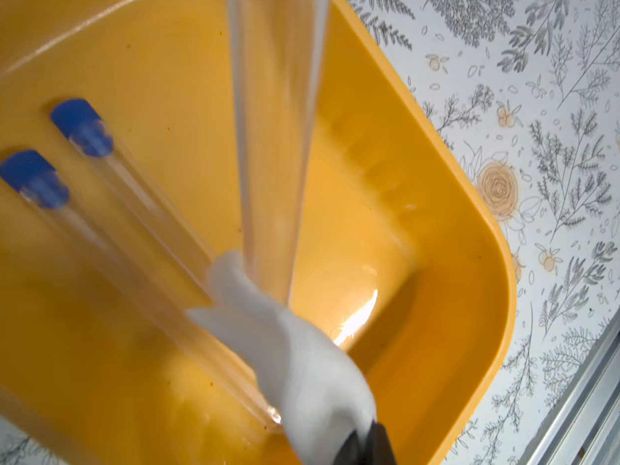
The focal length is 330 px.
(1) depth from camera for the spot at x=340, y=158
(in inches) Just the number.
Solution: 7.5
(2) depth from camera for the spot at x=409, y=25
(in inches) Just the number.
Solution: 8.5
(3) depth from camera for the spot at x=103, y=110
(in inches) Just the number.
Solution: 6.6
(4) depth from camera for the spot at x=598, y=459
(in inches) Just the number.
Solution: 9.2
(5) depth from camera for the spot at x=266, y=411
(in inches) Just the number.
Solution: 6.7
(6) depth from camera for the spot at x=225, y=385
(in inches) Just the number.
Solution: 6.7
